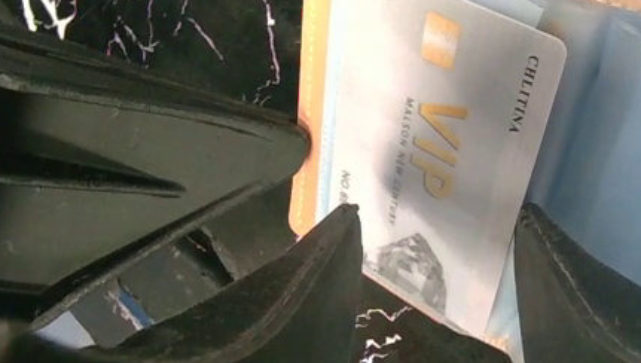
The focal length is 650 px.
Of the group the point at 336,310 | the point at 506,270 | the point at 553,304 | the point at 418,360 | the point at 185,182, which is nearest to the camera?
the point at 553,304

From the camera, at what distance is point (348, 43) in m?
0.152

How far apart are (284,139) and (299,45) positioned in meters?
0.026

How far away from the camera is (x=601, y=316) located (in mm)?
78

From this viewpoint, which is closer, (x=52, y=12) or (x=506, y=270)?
(x=506, y=270)

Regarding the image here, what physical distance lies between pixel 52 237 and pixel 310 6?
8.2 centimetres

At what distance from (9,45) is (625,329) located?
0.500 ft

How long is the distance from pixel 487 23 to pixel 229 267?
0.180 meters

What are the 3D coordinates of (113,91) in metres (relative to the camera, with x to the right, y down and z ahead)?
(-0.045, -0.021, 0.154)

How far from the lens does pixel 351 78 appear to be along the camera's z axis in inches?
6.15

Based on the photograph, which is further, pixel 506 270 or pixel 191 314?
pixel 506 270

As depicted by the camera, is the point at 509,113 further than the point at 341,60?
No

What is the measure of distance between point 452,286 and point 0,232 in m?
0.105

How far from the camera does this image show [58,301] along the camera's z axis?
168 mm

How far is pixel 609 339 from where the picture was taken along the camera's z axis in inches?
2.66

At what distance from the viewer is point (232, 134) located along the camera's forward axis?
17.2cm

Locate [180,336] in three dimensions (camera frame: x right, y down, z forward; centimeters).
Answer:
(-1.5, 1.7, 7.8)

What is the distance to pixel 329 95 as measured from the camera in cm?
16.5

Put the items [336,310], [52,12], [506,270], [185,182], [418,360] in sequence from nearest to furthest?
1. [336,310]
2. [506,270]
3. [185,182]
4. [418,360]
5. [52,12]

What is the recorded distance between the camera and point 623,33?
0.367 feet

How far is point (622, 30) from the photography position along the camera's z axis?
11.2 centimetres

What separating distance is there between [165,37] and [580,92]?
14.3 cm

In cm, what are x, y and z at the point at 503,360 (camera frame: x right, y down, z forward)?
(5.3, 5.1, 18.3)
